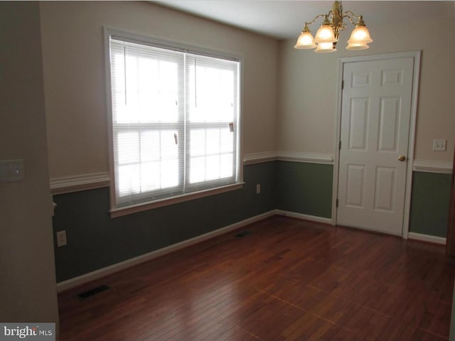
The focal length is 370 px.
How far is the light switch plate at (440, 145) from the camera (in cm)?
394.7
